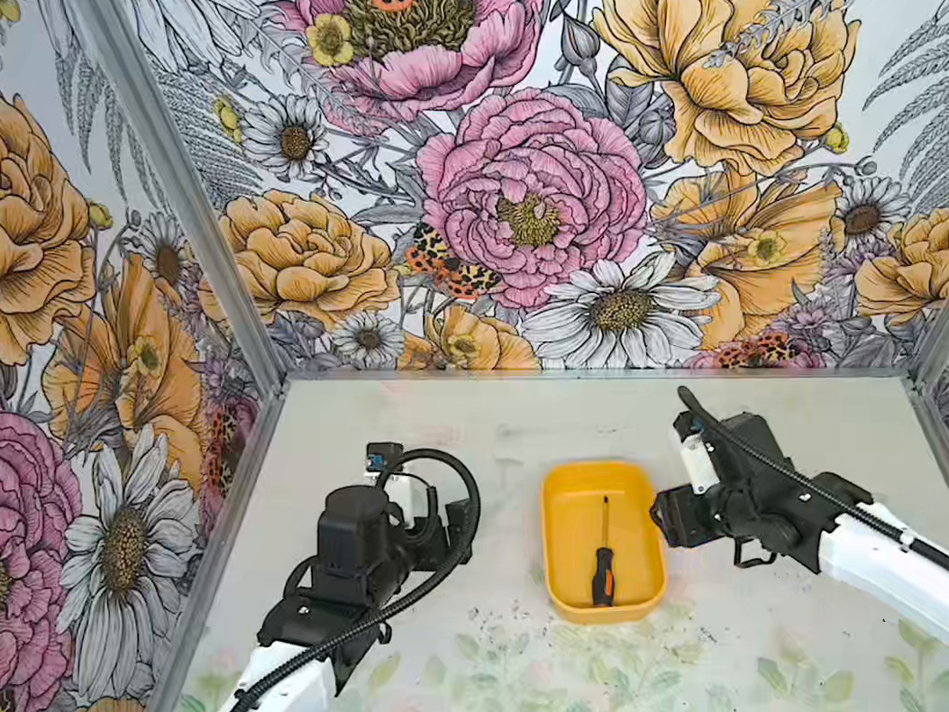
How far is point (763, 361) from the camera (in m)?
1.279
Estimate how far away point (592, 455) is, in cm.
113.1
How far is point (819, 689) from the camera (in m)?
0.881
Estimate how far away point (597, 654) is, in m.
0.909
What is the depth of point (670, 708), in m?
0.864
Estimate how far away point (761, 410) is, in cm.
119.7
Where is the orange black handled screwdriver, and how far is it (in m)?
(605, 583), 0.940 m
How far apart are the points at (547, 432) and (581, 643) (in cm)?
37.3
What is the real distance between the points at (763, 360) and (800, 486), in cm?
75.4
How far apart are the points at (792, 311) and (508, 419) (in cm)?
52.3
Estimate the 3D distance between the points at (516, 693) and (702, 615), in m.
0.272
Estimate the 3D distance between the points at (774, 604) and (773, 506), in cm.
39.8
